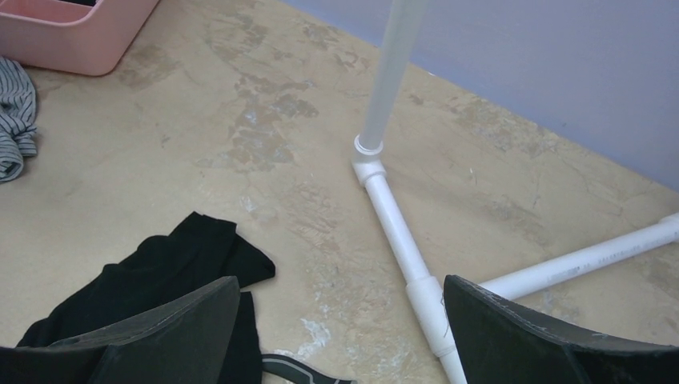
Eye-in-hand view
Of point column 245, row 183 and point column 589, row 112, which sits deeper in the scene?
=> point column 589, row 112
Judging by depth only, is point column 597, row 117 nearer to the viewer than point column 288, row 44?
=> yes
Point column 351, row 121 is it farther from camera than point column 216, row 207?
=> yes
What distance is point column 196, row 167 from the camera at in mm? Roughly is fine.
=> 412 mm
